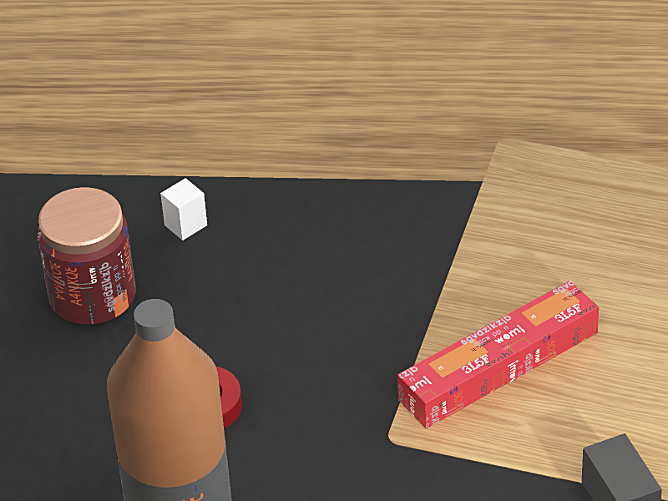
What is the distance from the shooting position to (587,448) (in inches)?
84.53

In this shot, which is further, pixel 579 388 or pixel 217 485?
pixel 579 388

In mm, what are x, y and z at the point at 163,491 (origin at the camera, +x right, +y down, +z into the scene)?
(-136, 192, 1999)

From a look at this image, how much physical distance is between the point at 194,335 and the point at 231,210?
0.166 meters

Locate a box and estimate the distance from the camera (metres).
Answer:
[498, 354], 2.240 metres

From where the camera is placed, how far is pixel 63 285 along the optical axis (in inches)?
90.50

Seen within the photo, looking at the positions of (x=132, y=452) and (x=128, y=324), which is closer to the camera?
(x=132, y=452)

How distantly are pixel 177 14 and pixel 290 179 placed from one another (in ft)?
4.912

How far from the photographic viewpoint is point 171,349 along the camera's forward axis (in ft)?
6.320

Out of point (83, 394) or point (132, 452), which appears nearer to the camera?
point (132, 452)

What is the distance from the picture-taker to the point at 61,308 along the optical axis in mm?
2326

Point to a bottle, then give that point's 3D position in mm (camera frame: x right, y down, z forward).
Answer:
(167, 414), at (-129, 127, 1938)

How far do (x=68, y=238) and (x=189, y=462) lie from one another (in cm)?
35.8

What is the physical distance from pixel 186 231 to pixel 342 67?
4.725 feet

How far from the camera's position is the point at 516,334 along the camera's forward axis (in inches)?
88.82

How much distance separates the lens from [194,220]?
7.891 ft

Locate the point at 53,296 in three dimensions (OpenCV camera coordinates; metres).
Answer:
(-0.261, 0.042, 2.324)

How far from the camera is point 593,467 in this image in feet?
7.015

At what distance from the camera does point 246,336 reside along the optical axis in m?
2.318
